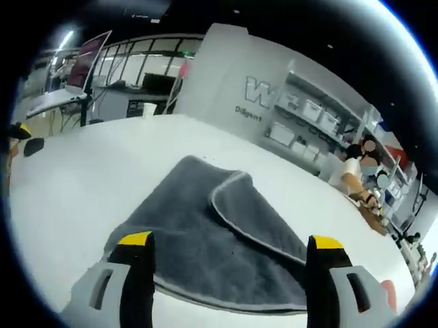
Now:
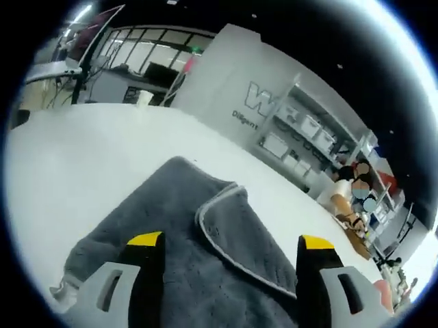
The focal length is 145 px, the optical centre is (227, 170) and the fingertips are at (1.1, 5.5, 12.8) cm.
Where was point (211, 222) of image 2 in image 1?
[221, 203]
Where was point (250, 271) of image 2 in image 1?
[258, 240]
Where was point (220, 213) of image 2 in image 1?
[228, 195]
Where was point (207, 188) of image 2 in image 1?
[217, 178]
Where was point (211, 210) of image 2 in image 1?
[220, 193]
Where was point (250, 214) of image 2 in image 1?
[254, 194]
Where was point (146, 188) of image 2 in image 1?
[164, 186]
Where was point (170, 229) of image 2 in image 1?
[189, 211]
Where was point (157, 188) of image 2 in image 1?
[174, 184]
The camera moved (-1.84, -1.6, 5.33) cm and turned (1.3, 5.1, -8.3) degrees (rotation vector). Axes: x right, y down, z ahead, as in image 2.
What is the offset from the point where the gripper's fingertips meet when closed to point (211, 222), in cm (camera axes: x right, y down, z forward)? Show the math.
Match in image 1: (221, 203)
Lens distortion: too large to triangulate
Depth: about 20.0 cm
Right of the camera: about -2.2 cm
Down from the camera: about 7.6 cm
Offset = (right, down, depth) - fingertips = (-2.2, 7.6, 20.0) - (1.1, 5.5, 12.8) = (-3.3, 2.1, 7.2) cm
Is that point where the fingertips would close? no
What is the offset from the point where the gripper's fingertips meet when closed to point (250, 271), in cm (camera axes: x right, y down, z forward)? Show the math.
Match in image 1: (258, 240)
Lens distortion: too large to triangulate
Depth: about 16.3 cm
Right of the camera: about 3.2 cm
Down from the camera: about 14.0 cm
Offset = (right, down, depth) - fingertips = (3.2, 14.0, 16.3) - (1.1, 5.5, 12.8) = (2.1, 8.5, 3.5) cm
Is that point where the fingertips would close? no
